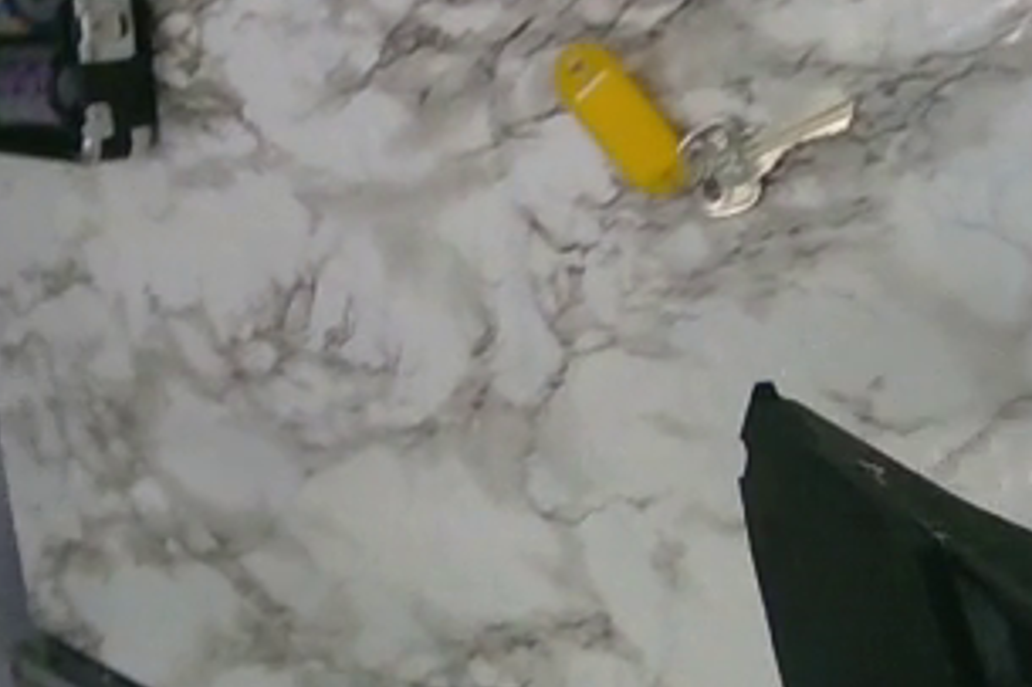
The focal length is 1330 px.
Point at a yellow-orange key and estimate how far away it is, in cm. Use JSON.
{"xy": [597, 89], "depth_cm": 36.6}
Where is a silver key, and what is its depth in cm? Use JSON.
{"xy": [732, 157], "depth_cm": 34.8}
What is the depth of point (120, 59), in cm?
57.8
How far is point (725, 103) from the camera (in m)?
0.349
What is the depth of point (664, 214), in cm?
37.1
